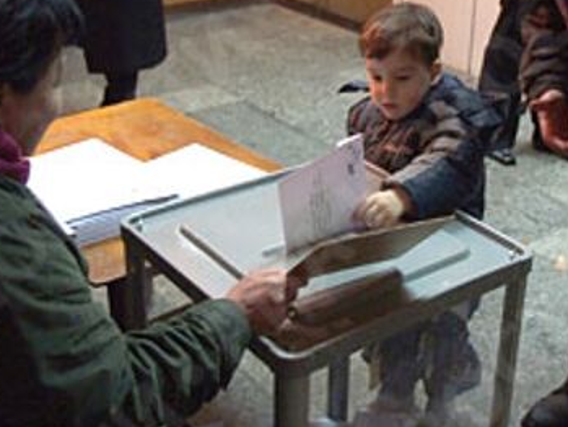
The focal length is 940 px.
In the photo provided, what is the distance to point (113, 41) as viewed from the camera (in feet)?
9.32

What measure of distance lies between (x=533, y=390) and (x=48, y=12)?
153cm

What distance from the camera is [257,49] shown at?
439 cm

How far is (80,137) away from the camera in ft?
6.01

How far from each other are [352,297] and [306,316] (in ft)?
0.21

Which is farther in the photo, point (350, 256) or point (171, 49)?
point (171, 49)

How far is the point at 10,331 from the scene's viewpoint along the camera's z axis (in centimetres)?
98

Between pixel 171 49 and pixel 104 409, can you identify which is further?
pixel 171 49

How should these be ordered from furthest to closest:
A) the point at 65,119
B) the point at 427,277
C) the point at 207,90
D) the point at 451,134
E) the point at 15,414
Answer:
the point at 207,90 → the point at 65,119 → the point at 451,134 → the point at 427,277 → the point at 15,414

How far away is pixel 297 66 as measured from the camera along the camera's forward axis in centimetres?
417

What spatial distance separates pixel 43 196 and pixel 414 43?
656 millimetres

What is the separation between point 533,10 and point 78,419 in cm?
116

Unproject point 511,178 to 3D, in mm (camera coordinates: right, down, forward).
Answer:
(775, -117, 3136)

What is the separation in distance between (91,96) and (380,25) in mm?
2467

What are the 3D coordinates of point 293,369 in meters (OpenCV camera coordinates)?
(0.01, 0.18, 1.12)

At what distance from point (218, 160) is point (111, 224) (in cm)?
26

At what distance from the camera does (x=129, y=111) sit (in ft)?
6.42

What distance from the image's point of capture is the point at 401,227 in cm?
122

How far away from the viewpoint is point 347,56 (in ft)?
14.0

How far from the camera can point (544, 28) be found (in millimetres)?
1731

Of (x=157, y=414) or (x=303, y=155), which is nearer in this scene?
(x=157, y=414)

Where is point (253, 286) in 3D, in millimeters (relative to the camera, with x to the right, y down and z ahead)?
(-37, 88, 1182)

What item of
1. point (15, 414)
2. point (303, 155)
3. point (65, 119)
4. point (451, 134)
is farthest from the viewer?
point (303, 155)
